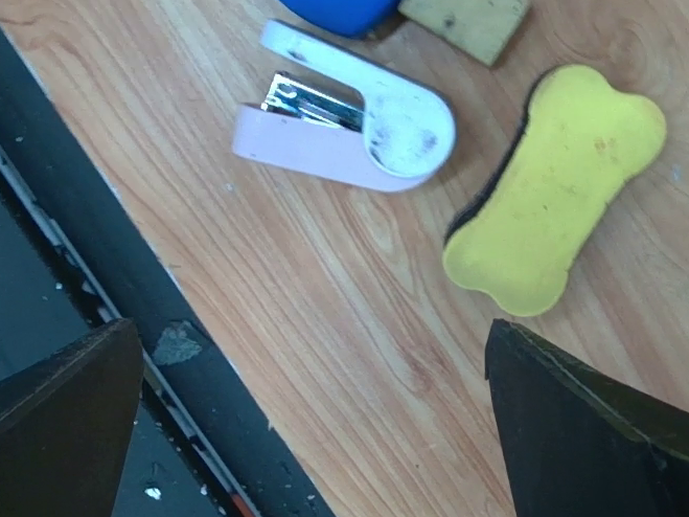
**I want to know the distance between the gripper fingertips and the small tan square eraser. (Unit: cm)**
The fingertips are 10.9 cm from the small tan square eraser.

